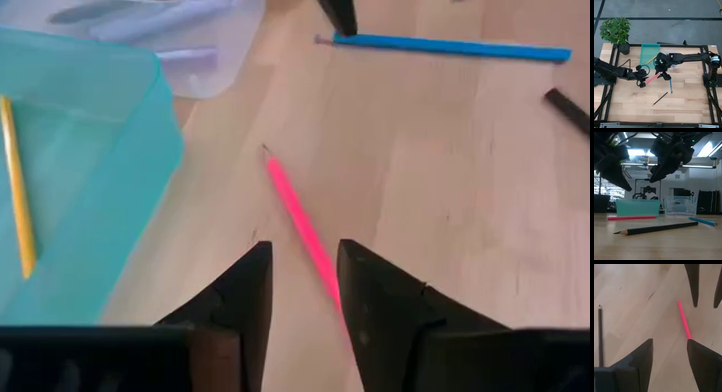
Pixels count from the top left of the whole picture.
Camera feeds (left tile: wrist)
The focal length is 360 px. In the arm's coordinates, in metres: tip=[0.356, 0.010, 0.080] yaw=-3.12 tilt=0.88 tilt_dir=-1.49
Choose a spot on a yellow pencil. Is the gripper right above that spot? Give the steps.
Yellow pencil: pixel (16, 184)
Going straight down, the gripper lands at: (304, 316)
Gap right in the image ≈ -0.180 m
Gap up in the image ≈ 0.083 m
Image right, in the arm's axes = (cos(yaw), sin(yaw)) = (cos(-3.12), sin(-3.12)) = (-1.000, -0.022)
Image up, in the arm's axes = (-sin(yaw), cos(yaw)) = (0.022, -1.000)
Move = gap right × image right + gap up × image up = -0.180 × (-1.000, -0.022) + 0.083 × (0.022, -1.000) = (0.182, -0.079) m
Target = tip + move = (0.356, 0.010) + (0.182, -0.079) = (0.538, -0.069) m
Length of the move = √(0.182² + (-0.079)²) = 0.198 m
Lined up (within 0.02 m)? 0.198 ≥ 0.02, so no
